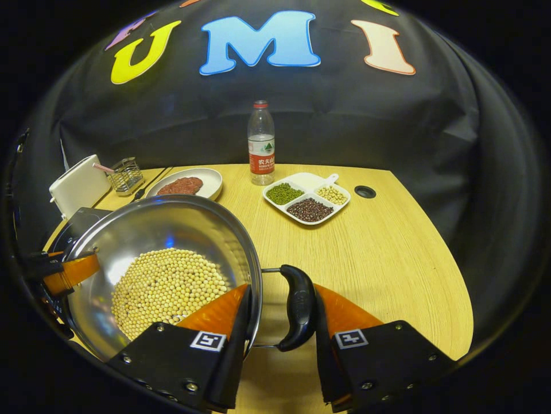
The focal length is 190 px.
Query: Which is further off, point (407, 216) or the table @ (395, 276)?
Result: point (407, 216)
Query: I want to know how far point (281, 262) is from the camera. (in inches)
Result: around 10.5 inches
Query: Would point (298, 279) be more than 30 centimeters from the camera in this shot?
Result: no
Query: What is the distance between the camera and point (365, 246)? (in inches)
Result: around 11.1 inches
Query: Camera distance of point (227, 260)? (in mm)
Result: around 197 millimeters
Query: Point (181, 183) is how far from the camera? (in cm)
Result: around 42.2 centimeters
